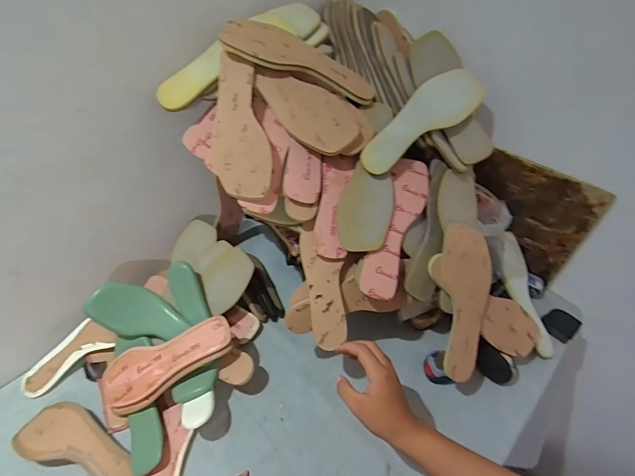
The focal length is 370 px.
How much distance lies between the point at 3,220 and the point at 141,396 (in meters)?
0.333

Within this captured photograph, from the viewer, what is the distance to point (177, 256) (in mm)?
727

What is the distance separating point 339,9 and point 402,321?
590 millimetres

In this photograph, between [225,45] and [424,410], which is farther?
[424,410]

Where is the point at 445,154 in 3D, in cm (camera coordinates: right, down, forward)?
(21.0, -13.7, 60.5)

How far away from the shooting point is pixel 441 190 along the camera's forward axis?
609 millimetres

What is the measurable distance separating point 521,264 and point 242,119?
1.962ft

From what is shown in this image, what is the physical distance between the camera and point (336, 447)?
0.581m

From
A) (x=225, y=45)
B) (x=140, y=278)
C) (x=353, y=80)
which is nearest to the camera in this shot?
(x=225, y=45)

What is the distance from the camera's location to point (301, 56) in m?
0.553

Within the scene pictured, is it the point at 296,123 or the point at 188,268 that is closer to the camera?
the point at 296,123

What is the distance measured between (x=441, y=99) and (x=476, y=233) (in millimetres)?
222

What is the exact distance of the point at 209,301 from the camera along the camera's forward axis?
68.0 centimetres

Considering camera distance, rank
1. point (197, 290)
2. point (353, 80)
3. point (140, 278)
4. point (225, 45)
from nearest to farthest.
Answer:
point (225, 45) → point (353, 80) → point (197, 290) → point (140, 278)

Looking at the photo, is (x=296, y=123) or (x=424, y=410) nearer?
(x=296, y=123)

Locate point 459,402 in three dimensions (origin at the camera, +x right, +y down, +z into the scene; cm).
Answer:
(24.2, 28.0, 62.8)

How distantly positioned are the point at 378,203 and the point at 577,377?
0.694 metres

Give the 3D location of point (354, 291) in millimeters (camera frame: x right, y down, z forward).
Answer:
(60, 86, 594)

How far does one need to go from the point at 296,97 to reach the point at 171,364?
461mm

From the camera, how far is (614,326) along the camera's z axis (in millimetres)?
772

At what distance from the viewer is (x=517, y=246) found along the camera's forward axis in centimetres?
74.3

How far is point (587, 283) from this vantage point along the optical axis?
78.9cm

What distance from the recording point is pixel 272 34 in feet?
1.830
